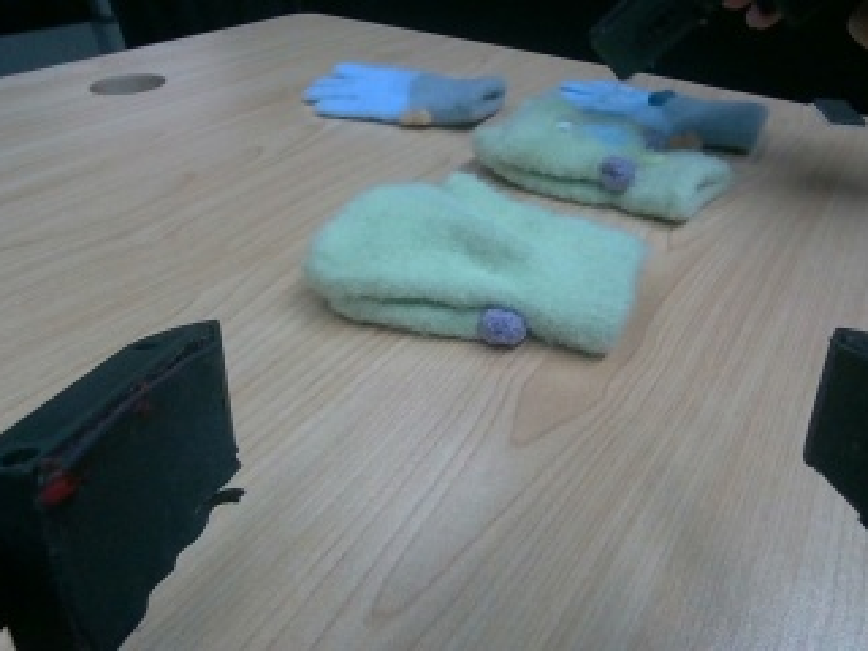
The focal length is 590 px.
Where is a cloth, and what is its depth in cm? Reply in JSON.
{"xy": [429, 253], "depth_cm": 20.1}
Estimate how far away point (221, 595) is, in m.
0.13
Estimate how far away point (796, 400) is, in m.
0.18
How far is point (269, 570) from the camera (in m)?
0.13
